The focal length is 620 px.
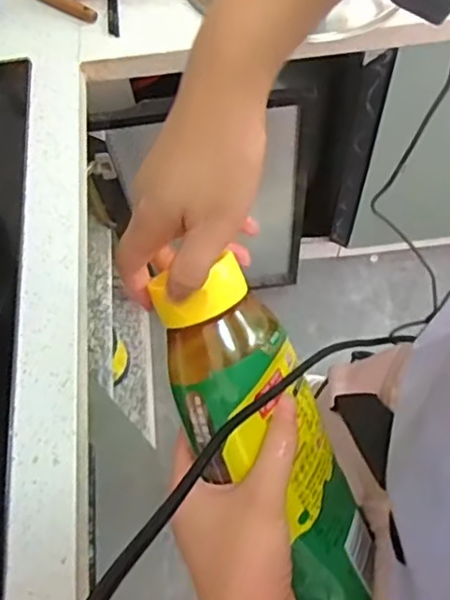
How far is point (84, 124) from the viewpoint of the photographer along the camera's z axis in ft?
2.439

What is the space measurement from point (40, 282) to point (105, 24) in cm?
37.5

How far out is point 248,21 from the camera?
0.251 metres

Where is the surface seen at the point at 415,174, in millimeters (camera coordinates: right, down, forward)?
(440, -289, 1399)

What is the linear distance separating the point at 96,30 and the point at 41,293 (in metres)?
0.379

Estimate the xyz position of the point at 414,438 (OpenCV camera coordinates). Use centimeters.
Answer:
(10.2, 7.3, 34.6)

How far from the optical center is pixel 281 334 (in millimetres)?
359

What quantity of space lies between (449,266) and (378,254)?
0.163 meters

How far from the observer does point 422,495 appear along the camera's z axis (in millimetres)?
339

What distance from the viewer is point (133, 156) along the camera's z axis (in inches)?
50.39

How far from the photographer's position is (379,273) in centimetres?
150.0

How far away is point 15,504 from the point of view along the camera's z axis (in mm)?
572

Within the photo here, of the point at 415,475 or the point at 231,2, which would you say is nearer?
the point at 231,2

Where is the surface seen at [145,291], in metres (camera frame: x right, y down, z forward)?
(-0.046, -0.006, 0.356)

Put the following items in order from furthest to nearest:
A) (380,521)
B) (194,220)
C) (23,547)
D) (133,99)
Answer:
(133,99)
(23,547)
(380,521)
(194,220)

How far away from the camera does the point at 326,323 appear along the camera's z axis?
58.32 inches

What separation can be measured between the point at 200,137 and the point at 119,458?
1239 mm

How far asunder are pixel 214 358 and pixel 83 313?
34.3cm

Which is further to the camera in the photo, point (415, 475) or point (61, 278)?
point (61, 278)

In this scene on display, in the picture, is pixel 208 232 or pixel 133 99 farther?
pixel 133 99

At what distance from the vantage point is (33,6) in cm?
81.3

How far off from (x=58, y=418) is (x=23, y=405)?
0.125ft

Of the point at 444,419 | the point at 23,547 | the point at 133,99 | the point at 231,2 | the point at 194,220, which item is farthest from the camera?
the point at 133,99
